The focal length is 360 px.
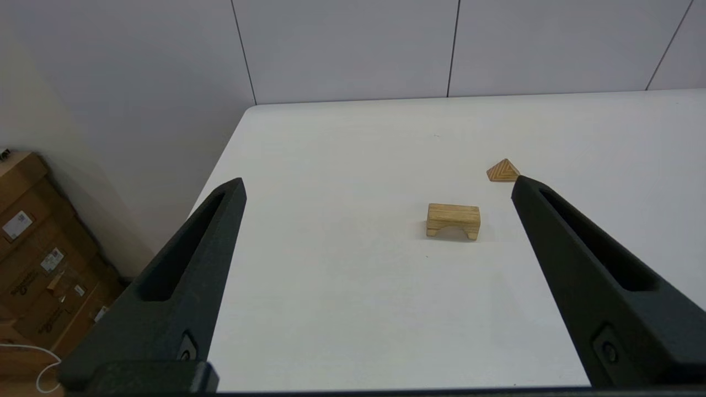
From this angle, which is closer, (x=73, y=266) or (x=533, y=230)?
(x=533, y=230)

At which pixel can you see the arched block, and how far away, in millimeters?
[453, 220], 414 millimeters

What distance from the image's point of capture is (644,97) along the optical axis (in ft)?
2.246

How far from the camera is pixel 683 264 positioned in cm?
38.8

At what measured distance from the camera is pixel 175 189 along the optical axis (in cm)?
91.6

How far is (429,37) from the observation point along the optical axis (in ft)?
2.112

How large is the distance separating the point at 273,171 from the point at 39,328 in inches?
35.90

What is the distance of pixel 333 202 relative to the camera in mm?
491

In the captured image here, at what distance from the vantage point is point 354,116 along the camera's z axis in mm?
676

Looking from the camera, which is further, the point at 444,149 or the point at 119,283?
the point at 119,283

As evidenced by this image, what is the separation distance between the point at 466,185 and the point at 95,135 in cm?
82.5

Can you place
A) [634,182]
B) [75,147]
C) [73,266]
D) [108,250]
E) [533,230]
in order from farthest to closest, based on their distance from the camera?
[108,250] > [73,266] > [75,147] > [634,182] > [533,230]

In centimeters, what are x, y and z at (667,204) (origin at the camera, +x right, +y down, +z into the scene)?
(40.4, 0.1, 46.0)

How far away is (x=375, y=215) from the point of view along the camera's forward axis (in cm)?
46.8

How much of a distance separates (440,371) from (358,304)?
0.332 ft

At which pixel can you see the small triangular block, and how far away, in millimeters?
[502,170], 509 millimeters

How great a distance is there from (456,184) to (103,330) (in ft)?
1.590

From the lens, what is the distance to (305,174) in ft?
1.784

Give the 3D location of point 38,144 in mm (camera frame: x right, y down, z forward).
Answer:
(-840, -155, 924)
